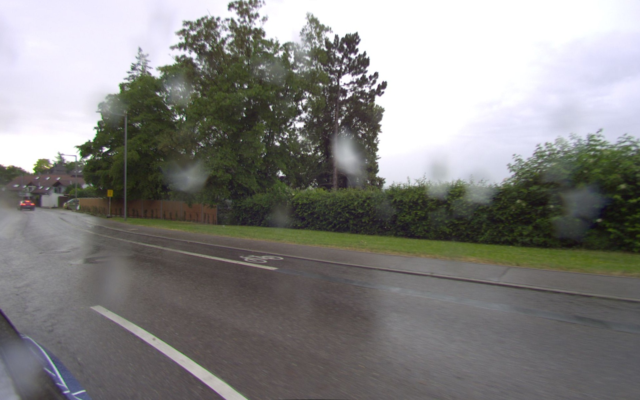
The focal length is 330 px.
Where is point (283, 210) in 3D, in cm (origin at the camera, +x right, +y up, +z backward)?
(-182, -64, -1947)

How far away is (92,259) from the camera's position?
10.1m

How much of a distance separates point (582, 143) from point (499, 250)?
4.86 metres

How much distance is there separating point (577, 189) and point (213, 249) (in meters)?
12.4

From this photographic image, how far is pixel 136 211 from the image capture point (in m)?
33.9

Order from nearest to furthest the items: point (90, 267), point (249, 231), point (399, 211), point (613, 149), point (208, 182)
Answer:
point (90, 267) → point (613, 149) → point (399, 211) → point (249, 231) → point (208, 182)

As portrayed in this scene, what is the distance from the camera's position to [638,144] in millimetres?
9723

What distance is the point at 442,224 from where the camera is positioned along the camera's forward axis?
1365cm

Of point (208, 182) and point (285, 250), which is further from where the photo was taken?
point (208, 182)

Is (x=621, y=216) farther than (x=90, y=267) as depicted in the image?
Yes

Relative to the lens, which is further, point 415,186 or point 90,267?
point 415,186

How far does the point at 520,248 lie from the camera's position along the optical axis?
1184 cm

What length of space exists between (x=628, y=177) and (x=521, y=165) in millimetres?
2785

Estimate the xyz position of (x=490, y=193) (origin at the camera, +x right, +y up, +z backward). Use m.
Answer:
(6.65, 0.19, -12.57)

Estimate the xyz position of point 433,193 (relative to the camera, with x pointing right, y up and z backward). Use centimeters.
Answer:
(500, 23, -1399)

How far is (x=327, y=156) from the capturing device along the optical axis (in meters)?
40.1

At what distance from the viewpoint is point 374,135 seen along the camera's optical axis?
36306mm

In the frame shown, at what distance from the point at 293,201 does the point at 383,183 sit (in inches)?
745

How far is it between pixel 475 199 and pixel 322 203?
7.58 meters

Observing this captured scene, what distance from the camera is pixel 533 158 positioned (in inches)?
472

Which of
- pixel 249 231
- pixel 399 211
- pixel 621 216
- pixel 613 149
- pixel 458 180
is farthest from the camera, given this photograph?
pixel 249 231

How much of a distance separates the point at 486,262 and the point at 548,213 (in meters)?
4.96

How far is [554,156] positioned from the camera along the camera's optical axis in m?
11.5
